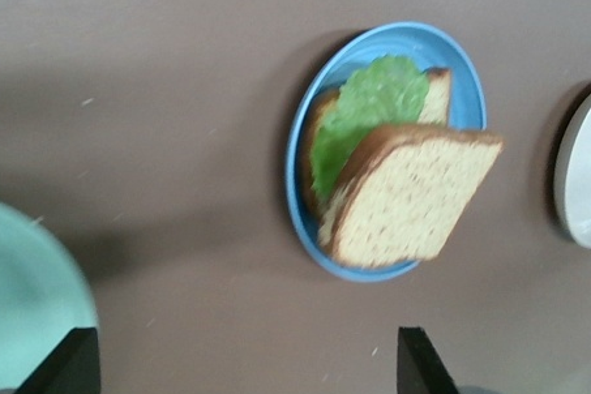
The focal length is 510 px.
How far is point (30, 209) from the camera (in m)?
0.282
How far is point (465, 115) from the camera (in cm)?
42.9
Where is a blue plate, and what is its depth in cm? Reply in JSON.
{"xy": [399, 34], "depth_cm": 38.3}
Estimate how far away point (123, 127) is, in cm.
30.0
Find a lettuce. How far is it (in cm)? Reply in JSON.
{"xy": [367, 106], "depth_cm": 35.3}
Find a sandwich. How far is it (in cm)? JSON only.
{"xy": [407, 197], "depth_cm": 34.7}
